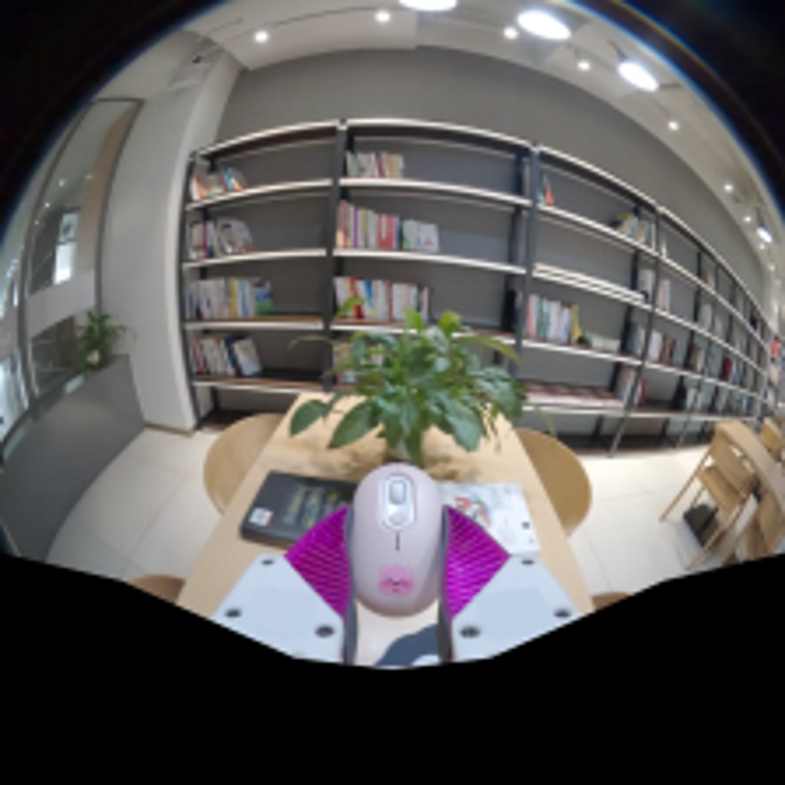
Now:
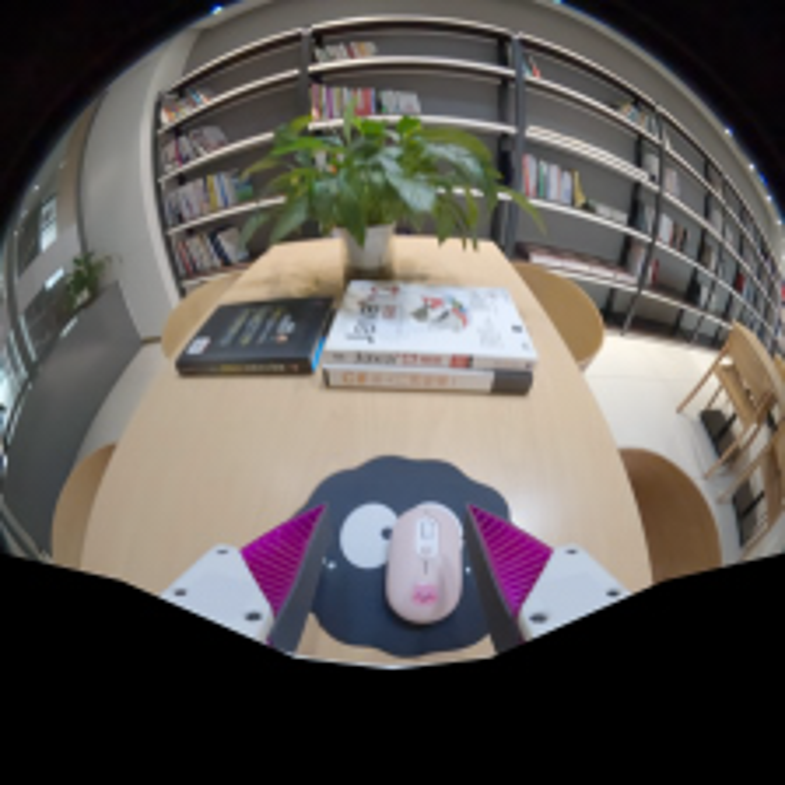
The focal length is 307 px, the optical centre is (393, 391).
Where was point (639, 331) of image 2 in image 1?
[626, 449]
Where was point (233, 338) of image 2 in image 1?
[295, 517]
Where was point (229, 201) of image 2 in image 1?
[249, 312]
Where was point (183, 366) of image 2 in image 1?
[247, 532]
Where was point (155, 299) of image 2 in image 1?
[165, 390]
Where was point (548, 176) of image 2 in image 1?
[549, 315]
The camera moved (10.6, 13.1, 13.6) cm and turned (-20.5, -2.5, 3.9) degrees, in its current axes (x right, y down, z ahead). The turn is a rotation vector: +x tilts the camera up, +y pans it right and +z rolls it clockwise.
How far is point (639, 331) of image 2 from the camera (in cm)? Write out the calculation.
Match in image 1: (626, 449)
Lens distortion: too large to triangulate
Depth by eye: about 183.1 cm
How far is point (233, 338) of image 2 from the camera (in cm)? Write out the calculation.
Match in image 1: (295, 517)
Lens distortion: too large to triangulate
Depth by eye: about 43.2 cm
